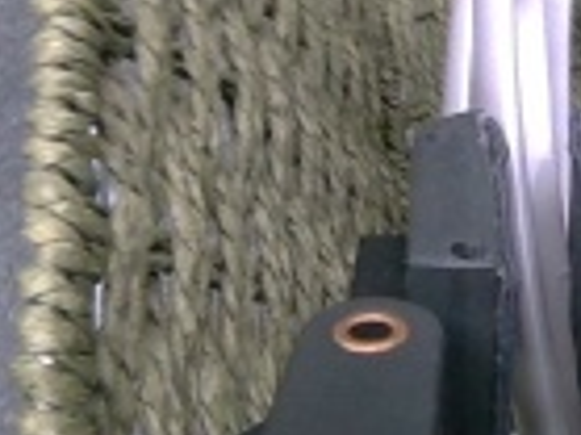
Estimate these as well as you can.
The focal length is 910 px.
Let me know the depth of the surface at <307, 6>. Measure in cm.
About 18.3 cm

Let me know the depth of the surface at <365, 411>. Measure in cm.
About 6.5 cm

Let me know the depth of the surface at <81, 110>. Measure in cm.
About 11.2 cm

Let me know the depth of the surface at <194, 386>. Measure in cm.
About 11.6 cm

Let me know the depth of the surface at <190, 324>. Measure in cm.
About 12.2 cm

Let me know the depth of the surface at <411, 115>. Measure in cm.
About 21.7 cm

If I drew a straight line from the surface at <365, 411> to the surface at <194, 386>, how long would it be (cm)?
About 5.3 cm

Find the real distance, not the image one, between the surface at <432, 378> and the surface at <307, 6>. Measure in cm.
About 12.8 cm

